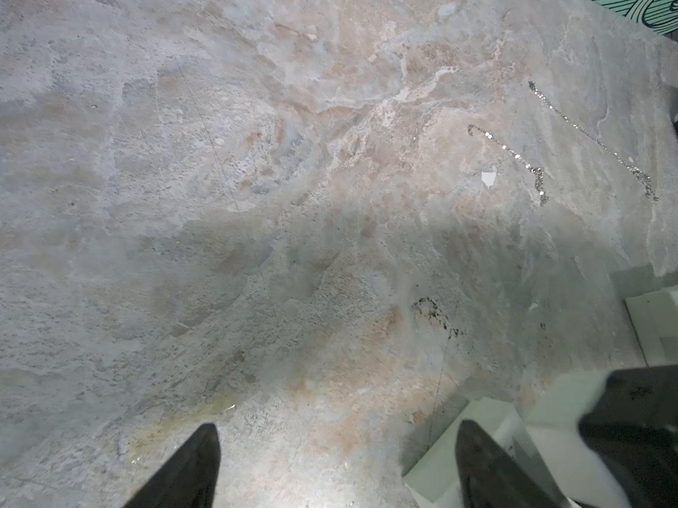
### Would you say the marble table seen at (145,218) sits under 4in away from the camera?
no

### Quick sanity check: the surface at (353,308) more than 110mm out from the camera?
yes

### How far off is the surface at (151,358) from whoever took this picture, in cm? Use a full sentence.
The depth of the surface at (151,358) is 15.6cm.

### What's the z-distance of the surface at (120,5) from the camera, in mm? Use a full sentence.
In this image, the depth of the surface at (120,5) is roughly 201mm.

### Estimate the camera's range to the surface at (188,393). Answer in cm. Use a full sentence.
In camera coordinates, the surface at (188,393) has a depth of 15.8cm.

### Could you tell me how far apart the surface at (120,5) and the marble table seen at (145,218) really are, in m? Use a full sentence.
Measured point to point, the surface at (120,5) and the marble table seen at (145,218) are 0.141m apart.

